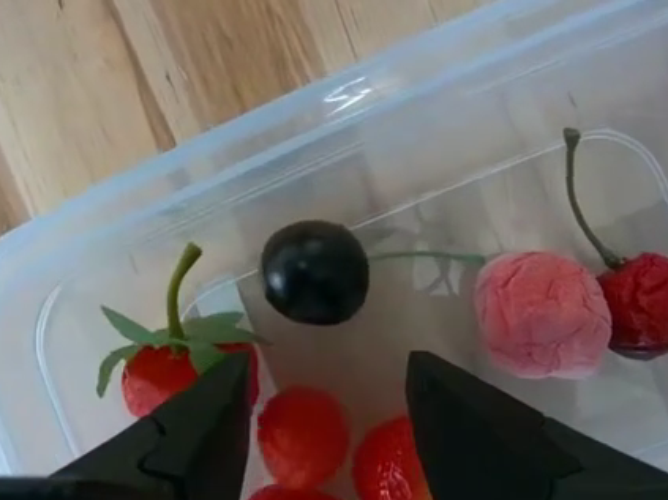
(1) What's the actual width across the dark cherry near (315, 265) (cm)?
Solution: Around 2.6 centimeters, I'd say.
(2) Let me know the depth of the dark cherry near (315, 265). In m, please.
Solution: It's about 0.119 meters away.
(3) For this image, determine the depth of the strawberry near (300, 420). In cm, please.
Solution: Roughly 12.5 centimeters.
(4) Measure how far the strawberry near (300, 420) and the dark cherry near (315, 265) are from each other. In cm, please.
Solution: It comes to 3.8 centimeters.
